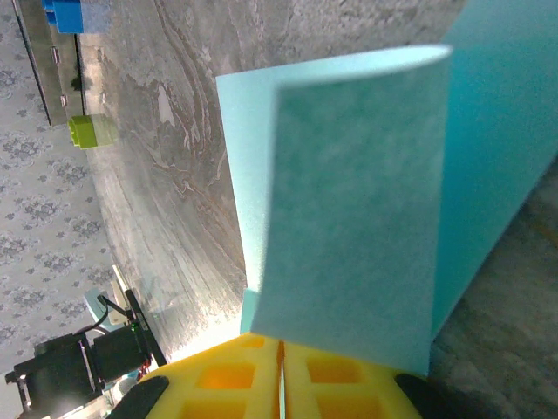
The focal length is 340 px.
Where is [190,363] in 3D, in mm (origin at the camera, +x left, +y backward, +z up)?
(19, -70, -32)

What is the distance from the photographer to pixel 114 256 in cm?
65.7

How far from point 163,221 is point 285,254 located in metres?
0.160

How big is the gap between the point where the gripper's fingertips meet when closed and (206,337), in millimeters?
123

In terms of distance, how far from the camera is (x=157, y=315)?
0.361 metres

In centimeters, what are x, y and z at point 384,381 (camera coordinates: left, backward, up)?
(-1.9, -6.2, -3.2)

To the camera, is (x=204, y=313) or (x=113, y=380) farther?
(x=113, y=380)

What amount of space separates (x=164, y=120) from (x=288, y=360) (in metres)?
0.131

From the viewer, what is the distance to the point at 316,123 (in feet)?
0.204

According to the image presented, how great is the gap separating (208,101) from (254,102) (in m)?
0.031

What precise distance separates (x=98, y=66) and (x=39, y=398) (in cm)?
36.7

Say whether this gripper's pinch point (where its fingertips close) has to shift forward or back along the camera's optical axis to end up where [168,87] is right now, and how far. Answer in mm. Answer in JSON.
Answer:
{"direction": "forward", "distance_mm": 50}

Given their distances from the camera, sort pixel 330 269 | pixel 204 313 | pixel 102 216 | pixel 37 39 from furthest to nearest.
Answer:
1. pixel 102 216
2. pixel 37 39
3. pixel 204 313
4. pixel 330 269

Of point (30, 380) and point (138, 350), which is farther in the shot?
point (138, 350)

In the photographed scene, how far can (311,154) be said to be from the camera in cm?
6.4

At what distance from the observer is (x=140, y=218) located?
0.289m

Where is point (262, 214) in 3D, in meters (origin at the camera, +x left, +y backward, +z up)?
(0.005, -0.099, -0.001)

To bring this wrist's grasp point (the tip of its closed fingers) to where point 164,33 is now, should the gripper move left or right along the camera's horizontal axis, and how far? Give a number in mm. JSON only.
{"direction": "left", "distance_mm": 47}

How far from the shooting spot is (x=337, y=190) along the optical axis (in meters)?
0.063

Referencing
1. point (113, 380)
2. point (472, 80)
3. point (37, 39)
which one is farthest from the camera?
point (113, 380)

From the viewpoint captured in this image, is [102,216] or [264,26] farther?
[102,216]

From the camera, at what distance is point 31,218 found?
2.024ft

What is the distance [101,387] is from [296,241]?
18.57 inches

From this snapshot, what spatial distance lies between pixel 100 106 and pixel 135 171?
120 mm

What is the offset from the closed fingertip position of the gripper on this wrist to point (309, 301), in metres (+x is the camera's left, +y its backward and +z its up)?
(-0.005, 0.020, 0.016)

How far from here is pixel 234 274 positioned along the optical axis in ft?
0.438

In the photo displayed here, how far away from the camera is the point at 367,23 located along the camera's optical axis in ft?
0.179
